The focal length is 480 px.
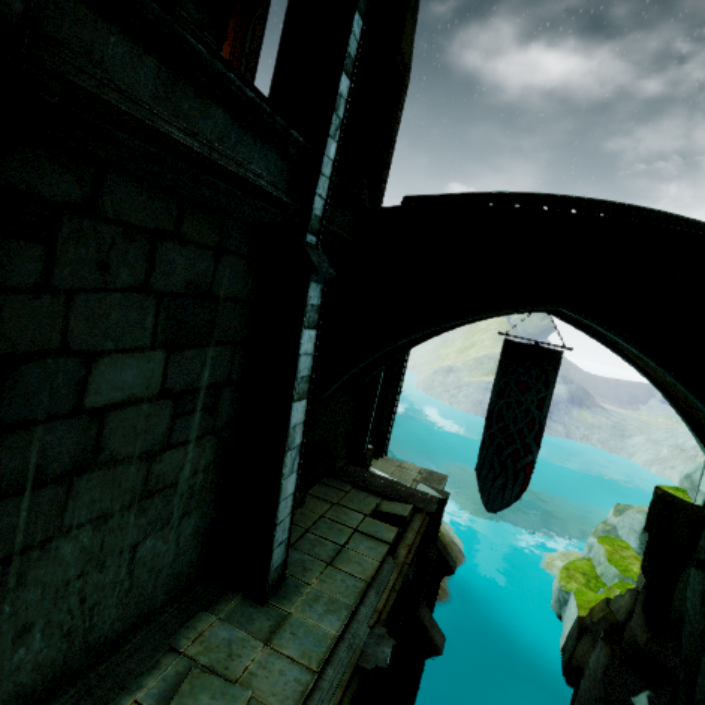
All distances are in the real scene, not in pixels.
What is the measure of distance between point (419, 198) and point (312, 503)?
8.97 meters

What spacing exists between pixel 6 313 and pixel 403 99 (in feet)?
30.7

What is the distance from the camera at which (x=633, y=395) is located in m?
80.9

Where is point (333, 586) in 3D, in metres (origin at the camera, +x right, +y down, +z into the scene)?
(-0.35, 3.93, 8.45)

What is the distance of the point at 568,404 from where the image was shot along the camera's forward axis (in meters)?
62.9

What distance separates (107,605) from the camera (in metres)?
5.54

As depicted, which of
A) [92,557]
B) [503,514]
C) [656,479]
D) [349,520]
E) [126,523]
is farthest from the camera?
[656,479]

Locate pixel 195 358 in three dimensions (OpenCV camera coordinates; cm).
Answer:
(-196, 6, 588)

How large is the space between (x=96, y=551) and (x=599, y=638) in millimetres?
14834

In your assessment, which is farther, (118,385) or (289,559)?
(289,559)

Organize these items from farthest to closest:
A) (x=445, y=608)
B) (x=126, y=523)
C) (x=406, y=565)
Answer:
(x=445, y=608) > (x=406, y=565) > (x=126, y=523)

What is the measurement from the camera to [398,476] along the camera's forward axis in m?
17.5

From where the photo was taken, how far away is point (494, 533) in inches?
1105

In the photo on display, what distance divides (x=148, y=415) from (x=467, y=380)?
203 feet

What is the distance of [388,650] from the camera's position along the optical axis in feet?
24.1

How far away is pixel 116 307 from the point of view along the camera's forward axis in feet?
14.6

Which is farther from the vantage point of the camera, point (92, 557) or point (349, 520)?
point (349, 520)

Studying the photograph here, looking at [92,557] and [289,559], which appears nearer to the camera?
[92,557]

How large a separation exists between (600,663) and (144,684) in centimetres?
1272

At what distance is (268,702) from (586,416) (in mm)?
62813

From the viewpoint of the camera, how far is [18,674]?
15.0 ft

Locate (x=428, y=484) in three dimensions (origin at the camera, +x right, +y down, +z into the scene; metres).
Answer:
(2.63, 4.55, 17.36)

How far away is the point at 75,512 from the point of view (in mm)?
4686
